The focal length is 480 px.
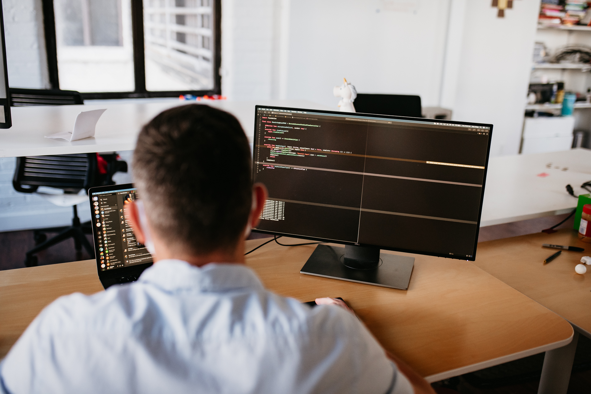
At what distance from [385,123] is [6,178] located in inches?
115

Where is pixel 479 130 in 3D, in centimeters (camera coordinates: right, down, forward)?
(47, -17, 121)

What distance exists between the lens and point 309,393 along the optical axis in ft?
1.92

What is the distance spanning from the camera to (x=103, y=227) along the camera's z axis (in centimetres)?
124

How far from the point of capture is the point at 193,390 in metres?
0.56

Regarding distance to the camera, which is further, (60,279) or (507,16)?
(507,16)

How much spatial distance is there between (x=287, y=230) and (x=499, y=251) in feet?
2.61

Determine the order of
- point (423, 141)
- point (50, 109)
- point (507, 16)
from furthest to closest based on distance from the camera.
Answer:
point (507, 16) > point (50, 109) > point (423, 141)

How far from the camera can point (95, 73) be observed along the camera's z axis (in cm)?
362

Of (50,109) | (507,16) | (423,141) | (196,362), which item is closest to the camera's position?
(196,362)

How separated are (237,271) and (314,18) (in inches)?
142

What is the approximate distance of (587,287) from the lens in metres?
1.40

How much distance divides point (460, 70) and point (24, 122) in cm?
391

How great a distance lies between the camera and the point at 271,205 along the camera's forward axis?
4.42 feet

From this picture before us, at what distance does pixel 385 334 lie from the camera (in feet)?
3.60

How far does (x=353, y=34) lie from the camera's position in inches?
161

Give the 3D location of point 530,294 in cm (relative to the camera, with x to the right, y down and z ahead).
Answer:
(67, 28, 137)

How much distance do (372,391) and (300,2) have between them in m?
3.61

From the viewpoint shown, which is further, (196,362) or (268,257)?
(268,257)

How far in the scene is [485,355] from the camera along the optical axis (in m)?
1.03

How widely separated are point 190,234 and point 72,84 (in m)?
3.40

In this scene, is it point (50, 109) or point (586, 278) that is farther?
point (50, 109)

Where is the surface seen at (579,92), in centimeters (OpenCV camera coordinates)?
(329, -122, 553)
